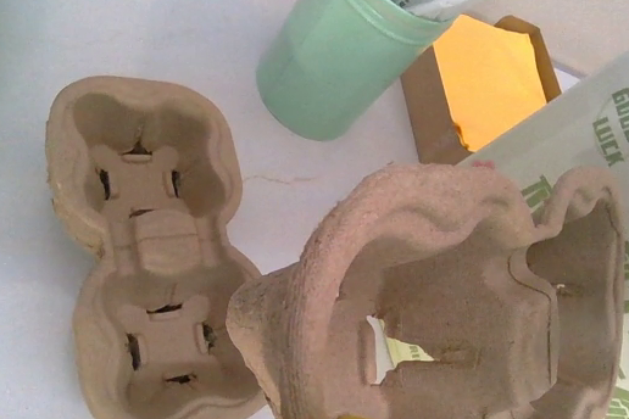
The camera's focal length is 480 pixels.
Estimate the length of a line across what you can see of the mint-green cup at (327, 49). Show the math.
Real size ~ 9.8 cm
Opposite edges: (284, 23), (387, 86)
Size in the image = sqrt((387 - 284)**2 + (86 - 23)**2) = 121 px
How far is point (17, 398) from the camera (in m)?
0.278
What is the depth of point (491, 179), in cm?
10.7
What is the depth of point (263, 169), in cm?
41.2
